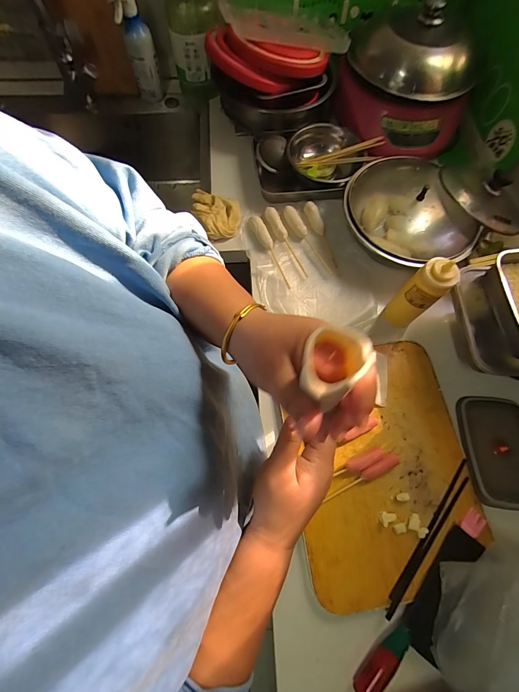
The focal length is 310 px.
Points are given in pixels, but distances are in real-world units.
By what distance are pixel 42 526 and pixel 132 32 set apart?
1.03 meters

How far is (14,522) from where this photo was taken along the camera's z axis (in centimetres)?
14.3

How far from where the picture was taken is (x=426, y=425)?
539 millimetres

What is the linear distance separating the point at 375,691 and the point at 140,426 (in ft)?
1.67

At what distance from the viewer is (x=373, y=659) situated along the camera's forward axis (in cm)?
42.6

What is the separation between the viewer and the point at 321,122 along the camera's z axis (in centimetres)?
73.7

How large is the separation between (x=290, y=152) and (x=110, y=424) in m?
0.74

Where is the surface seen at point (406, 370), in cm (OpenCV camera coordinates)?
(27.6, 4.6, 57.5)

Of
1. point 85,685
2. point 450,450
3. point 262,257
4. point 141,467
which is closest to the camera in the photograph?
point 85,685

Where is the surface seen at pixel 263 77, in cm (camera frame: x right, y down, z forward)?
(0.8, -58.2, 66.4)

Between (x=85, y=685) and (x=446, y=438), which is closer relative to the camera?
(x=85, y=685)

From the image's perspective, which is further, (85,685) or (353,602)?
(353,602)

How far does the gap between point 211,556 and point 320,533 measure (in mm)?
325

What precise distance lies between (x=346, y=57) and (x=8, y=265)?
0.86 m

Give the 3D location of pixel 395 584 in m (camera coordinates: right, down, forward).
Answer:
(0.203, 0.358, 0.459)

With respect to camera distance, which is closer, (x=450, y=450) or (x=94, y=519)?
(x=94, y=519)

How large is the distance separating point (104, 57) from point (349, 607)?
1.31 metres

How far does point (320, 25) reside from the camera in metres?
0.76

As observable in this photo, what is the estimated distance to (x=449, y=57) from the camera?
25.66 inches

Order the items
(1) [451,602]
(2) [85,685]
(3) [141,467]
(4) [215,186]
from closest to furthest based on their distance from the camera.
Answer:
(2) [85,685] → (3) [141,467] → (1) [451,602] → (4) [215,186]

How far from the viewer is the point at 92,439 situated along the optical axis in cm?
18.2

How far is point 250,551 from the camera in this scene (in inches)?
9.94

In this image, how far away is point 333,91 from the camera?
70.7 centimetres
